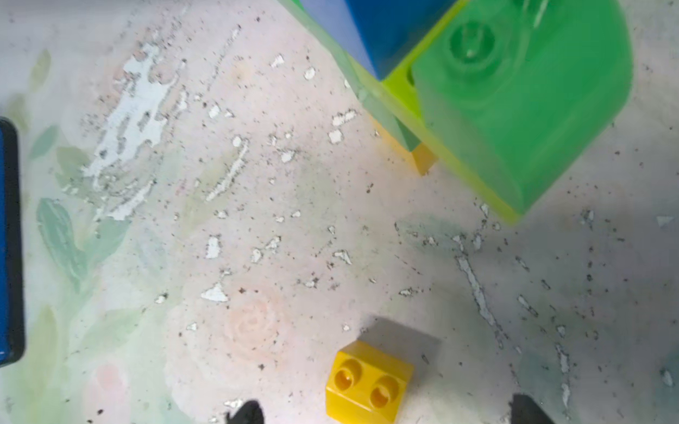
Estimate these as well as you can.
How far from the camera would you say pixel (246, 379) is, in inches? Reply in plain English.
7.9 inches from the camera.
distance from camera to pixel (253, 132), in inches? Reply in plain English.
It's about 8.8 inches away.
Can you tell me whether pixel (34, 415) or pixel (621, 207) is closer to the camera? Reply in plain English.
Pixel (621, 207).
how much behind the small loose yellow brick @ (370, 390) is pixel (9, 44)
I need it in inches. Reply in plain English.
Estimated 6.1 inches.
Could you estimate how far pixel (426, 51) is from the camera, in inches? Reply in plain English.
About 2.5 inches from the camera.
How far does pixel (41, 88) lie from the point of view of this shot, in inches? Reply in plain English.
Roughly 11.3 inches.
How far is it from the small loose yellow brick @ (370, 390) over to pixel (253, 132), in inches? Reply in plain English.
They're about 5.8 inches apart.
